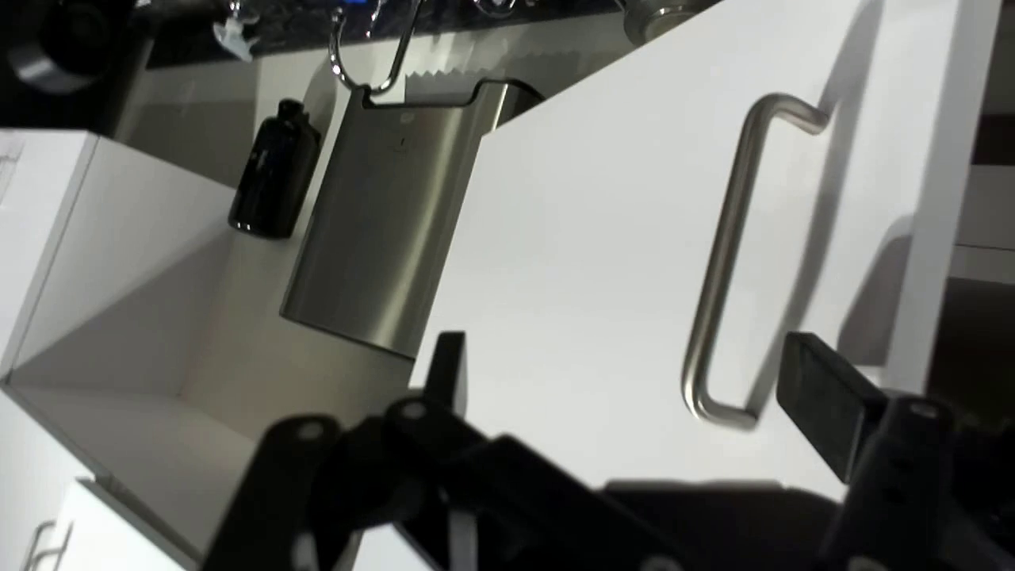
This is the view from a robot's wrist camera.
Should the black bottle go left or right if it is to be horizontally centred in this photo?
right
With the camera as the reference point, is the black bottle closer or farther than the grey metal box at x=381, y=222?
farther
